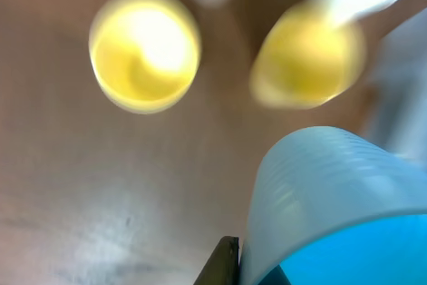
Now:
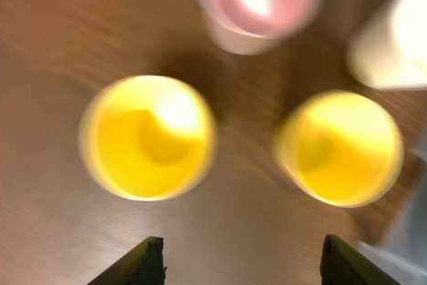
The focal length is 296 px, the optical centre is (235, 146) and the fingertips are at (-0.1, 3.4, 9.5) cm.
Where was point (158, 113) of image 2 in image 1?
[145, 54]
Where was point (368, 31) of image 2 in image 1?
out of view
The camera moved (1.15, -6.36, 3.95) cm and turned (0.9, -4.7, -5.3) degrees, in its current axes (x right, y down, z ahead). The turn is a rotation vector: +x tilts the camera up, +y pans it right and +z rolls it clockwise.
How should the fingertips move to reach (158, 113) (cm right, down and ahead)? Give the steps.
In image 1: (145, 54)
Lens distortion: small
With the camera's turn undone = (145, 54) rotated by (-0.9, 4.7, 5.3) degrees = (180, 54)
Parallax in y = 54 - 113 = -59 px
Pixels from centre = 54 - 146 = -92 px
Depth = (focal length * move down - pixels from centre * move ahead) / parallax = (296 * (-6.36) - (-92) * 3.95) / (-59) = (-1882.56 - (-363.4)) / (-59) = -1519.16 / (-59) = 25.7 cm
Right of the camera = (x - centre x) * depth / focal length = (158 - 235) * 25.7 / 296 = -6.7 cm
Down from the camera = (y - centre y) * depth / focal length = (113 - 146) * 25.7 / 296 = -2.9 cm
Offset = (right, down, depth) - fingertips = (-6.7, -2.9, 25.7) - (-0.1, 3.4, 9.5) = (-6.6, -6.3, 16.2) cm
Would closing now pinch that exact spot? no
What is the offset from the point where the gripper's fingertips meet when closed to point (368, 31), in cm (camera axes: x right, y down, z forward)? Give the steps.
In image 1: out of view, so can't triangulate
Depth by eye ~ 25.0 cm
Right of the camera = (x - centre x) * depth / focal length = (368 - 235) * 25.0 / 296 = 11.2 cm
Down from the camera = (y - centre y) * depth / focal length = (31 - 146) * 25.0 / 296 = -9.7 cm
Offset = (right, down, depth) - fingertips = (11.2, -9.7, 25.0) - (-0.1, 3.4, 9.5) = (11.3, -13.1, 15.5) cm
Would closing now pinch that exact spot? no
